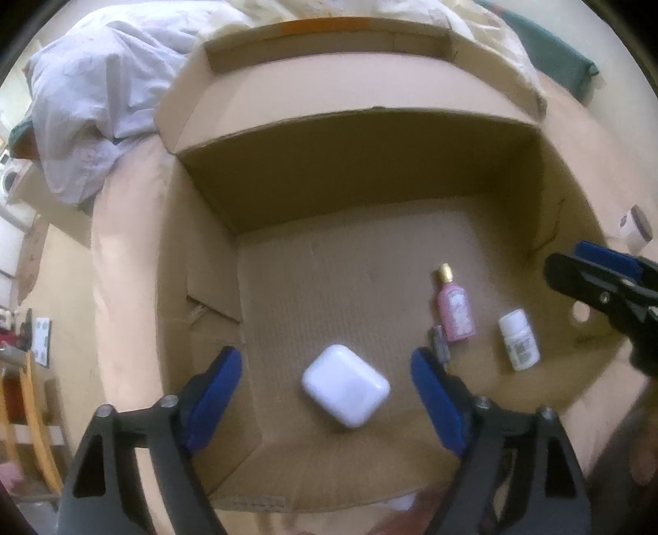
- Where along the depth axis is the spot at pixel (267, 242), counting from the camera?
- 8.2 inches
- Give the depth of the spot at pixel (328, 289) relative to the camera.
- 7.6 inches
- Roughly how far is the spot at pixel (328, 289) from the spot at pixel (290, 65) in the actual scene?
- 8.2 inches
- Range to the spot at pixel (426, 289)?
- 7.5 inches
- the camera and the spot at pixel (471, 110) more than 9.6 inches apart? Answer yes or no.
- no
